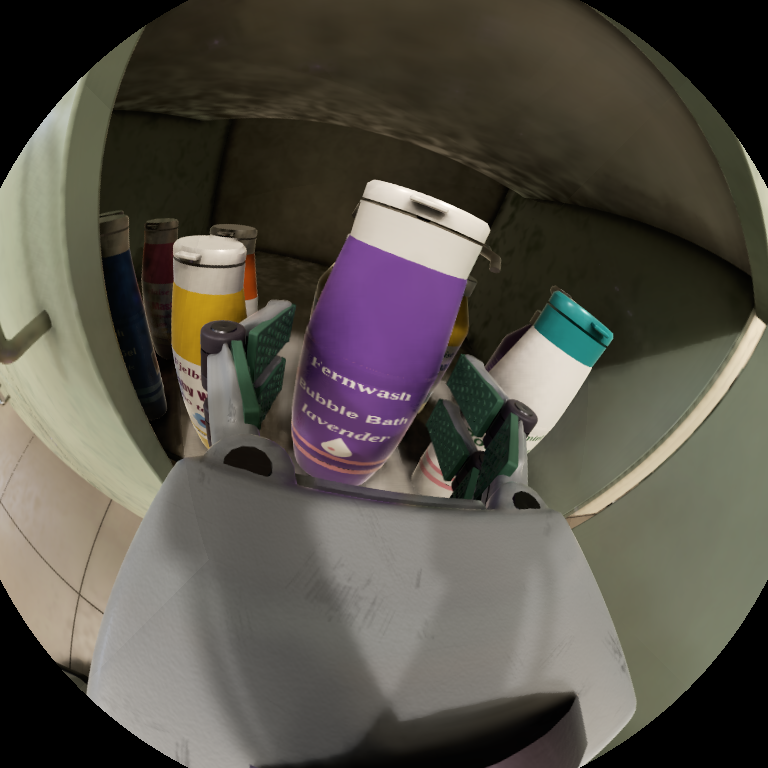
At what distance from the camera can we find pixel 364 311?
0.338 feet

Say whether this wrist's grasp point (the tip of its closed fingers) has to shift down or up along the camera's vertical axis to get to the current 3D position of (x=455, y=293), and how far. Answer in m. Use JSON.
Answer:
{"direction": "up", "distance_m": 0.035}

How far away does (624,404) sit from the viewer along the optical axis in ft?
0.518

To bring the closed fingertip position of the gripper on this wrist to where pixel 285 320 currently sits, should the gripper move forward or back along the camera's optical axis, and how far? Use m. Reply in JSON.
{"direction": "back", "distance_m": 0.023}

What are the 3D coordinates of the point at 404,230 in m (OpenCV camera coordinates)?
(0.007, -0.056, 0.083)

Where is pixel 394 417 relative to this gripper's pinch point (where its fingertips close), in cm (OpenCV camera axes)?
(1.4, 2.0, 0.9)

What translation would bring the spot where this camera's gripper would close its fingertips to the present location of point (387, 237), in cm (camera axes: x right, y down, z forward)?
(0.9, -5.2, -4.3)

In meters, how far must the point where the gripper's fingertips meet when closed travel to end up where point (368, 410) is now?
0.016

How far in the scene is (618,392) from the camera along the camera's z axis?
167 millimetres

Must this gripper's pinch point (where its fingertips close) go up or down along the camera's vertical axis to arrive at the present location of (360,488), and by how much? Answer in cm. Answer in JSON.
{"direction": "down", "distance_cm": 2.1}

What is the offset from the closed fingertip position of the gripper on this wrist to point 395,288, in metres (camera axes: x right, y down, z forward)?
(0.012, -0.035, -0.033)

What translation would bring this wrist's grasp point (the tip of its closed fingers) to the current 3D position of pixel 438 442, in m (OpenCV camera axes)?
(0.037, 0.034, 0.007)

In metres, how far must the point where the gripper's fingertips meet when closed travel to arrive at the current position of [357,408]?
0.016

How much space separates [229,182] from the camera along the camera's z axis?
0.407 m

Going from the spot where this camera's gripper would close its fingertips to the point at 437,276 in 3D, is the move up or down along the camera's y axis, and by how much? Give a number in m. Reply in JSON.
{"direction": "up", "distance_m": 0.039}

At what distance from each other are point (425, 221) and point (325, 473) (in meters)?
0.171

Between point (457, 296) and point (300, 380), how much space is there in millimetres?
93

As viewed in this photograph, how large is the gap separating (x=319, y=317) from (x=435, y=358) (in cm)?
5.7

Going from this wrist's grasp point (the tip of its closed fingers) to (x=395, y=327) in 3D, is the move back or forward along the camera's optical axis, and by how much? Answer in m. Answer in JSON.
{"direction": "back", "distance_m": 0.024}

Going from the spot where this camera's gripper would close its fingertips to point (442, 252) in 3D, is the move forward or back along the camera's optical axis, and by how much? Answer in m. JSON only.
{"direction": "back", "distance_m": 0.042}
